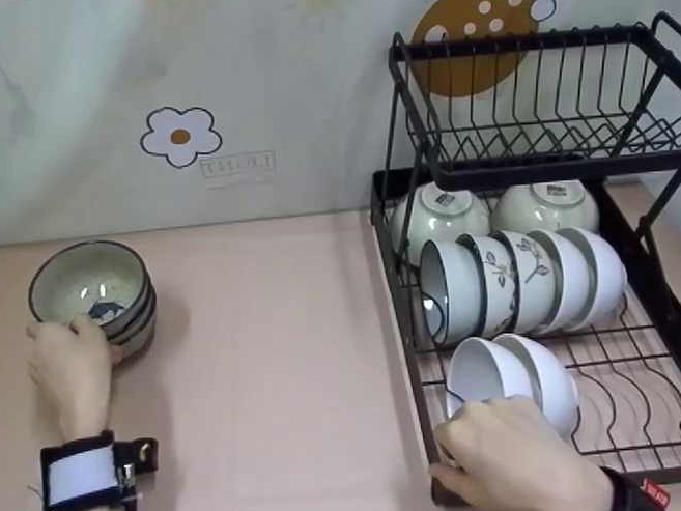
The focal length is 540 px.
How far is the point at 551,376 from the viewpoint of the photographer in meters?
0.471

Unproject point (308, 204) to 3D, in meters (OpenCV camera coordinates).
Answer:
(-0.044, -0.068, 0.733)

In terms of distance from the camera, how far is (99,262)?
57.6cm

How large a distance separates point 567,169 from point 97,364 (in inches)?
16.46

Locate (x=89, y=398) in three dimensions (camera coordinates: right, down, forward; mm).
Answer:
(-205, 117, 428)

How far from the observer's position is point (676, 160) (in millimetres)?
445

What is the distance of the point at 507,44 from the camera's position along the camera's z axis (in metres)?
0.543

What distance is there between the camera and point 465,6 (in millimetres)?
545

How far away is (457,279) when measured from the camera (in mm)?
529

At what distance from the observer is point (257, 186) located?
2.269 ft

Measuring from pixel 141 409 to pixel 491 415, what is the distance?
36.5 cm

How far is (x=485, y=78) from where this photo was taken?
2.186ft

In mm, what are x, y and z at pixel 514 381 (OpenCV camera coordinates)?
(147, 107, 462)

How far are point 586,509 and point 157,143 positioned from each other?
52.9cm

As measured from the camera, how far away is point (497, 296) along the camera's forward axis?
21.03 inches
